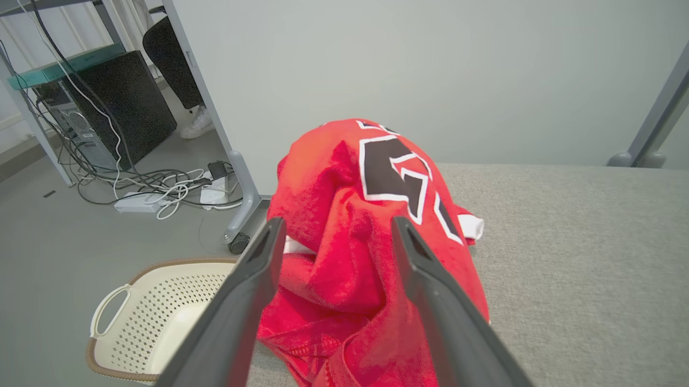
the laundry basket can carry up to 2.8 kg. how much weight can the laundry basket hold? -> up to 2.8 kg
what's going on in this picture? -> a gripper's two dark fingers are in front of a bunched-up red cloth, with a plastic basket to the left and a tangle of cables on the floor behind.
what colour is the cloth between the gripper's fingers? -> it's red, with some black and white lettering or markings on it.
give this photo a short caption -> gripper over a crumpled cloth
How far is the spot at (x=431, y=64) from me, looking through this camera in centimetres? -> 53.6 cm.
